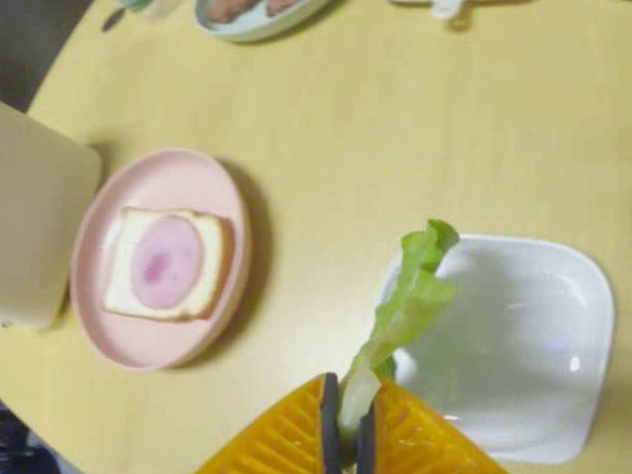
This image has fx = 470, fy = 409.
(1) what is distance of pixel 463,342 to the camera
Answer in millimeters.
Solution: 269
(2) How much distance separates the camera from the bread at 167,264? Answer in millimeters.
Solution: 370
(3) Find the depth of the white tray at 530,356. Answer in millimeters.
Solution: 248
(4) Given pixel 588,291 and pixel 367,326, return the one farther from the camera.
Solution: pixel 367,326
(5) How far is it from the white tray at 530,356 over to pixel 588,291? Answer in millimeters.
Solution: 57
